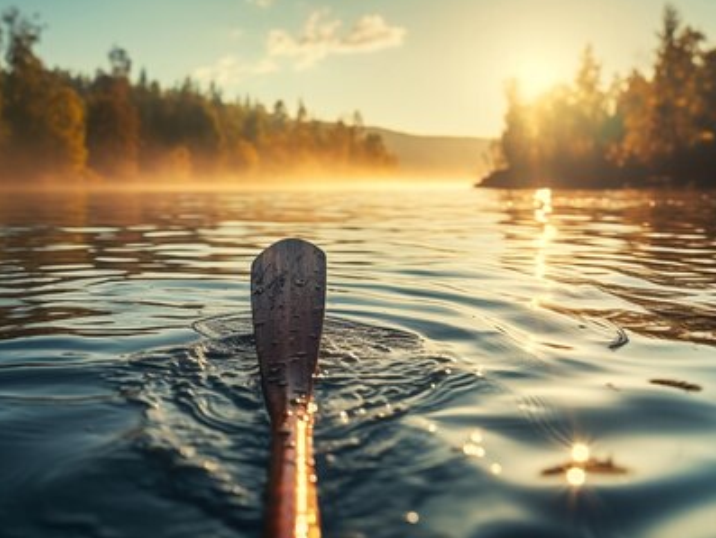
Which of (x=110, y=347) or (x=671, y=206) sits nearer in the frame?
(x=110, y=347)

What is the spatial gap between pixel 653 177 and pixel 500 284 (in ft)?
199

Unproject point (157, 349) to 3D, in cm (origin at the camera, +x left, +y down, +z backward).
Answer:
(131, 52, -443)

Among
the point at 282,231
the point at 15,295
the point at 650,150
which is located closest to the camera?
the point at 15,295

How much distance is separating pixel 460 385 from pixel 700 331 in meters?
2.34

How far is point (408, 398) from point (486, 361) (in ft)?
3.14

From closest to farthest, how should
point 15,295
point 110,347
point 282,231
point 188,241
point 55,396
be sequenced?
point 55,396
point 110,347
point 15,295
point 188,241
point 282,231

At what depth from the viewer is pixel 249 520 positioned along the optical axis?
2196mm

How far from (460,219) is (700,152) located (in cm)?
4815

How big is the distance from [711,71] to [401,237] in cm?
5786

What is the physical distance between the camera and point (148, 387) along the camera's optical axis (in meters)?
3.61

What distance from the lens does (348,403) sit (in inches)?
133

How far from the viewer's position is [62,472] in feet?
8.27

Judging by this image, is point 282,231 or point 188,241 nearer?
point 188,241

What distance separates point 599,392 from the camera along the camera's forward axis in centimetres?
370

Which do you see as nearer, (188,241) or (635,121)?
(188,241)

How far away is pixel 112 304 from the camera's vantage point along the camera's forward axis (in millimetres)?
6147

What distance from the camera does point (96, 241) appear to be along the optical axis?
12323 millimetres

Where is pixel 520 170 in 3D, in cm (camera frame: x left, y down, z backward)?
(-1831, -1117, -8081)

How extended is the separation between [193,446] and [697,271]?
292 inches

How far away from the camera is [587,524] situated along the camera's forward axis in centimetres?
226

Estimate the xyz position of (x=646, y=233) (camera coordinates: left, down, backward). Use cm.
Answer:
(-576, -70, -1446)

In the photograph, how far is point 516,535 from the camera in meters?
2.19
